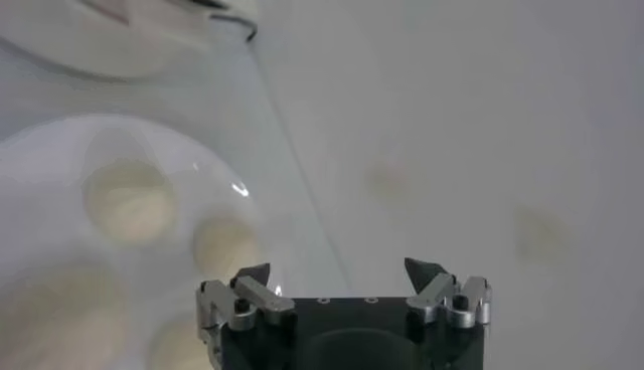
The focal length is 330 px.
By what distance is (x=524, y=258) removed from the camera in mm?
483

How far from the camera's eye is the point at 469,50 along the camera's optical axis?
48.2 centimetres

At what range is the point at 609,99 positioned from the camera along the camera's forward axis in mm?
419

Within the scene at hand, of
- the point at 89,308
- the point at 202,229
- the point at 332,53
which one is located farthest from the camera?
the point at 332,53

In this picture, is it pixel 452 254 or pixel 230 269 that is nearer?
pixel 230 269

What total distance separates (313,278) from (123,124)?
1.135 feet

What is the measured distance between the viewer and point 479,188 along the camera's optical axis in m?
0.50

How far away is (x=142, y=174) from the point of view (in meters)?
0.35

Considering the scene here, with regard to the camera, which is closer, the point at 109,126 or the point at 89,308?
the point at 89,308

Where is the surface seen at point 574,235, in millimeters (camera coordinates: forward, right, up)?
(454, 345, -62)

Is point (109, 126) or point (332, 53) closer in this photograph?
point (109, 126)

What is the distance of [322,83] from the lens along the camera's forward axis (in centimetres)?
58.3

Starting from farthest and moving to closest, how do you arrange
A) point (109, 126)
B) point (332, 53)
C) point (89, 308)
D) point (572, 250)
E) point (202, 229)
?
point (332, 53) → point (572, 250) → point (202, 229) → point (109, 126) → point (89, 308)

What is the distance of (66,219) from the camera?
27.4cm

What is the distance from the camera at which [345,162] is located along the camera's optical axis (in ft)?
1.90

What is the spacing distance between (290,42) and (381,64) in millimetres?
182

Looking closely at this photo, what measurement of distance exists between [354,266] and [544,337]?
1.003 feet

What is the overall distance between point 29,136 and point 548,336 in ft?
2.19

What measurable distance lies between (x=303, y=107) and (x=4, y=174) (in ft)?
1.42

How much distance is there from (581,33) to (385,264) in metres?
0.43

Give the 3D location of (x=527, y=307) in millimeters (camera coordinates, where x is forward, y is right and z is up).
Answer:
(491, 303, -173)

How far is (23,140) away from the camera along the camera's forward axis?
26.7 cm

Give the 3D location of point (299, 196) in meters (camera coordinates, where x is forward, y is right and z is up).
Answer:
(0.604, -0.046, -0.010)
